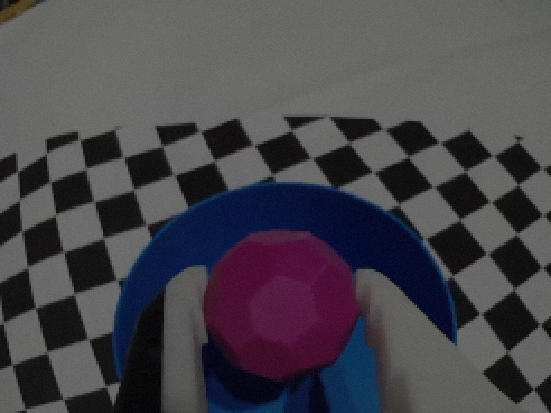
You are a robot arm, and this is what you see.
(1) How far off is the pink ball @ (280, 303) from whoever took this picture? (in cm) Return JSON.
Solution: {"estimate_cm": 10.0}
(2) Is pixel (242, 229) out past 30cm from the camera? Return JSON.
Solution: {"estimate": false}
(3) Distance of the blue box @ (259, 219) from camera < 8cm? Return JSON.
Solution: {"estimate": false}
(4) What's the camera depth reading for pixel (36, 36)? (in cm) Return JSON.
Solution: {"estimate_cm": 28.4}
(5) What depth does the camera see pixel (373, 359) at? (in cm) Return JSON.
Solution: {"estimate_cm": 15.8}
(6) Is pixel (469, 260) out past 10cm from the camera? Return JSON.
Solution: {"estimate": true}
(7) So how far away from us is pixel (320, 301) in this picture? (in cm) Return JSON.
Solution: {"estimate_cm": 10.2}
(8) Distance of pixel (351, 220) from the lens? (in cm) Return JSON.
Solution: {"estimate_cm": 16.1}
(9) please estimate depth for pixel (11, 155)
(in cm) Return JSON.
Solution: {"estimate_cm": 20.7}
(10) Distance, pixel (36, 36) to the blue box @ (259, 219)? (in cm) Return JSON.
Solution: {"estimate_cm": 26.4}
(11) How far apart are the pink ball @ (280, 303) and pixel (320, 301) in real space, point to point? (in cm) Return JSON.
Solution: {"estimate_cm": 0.9}
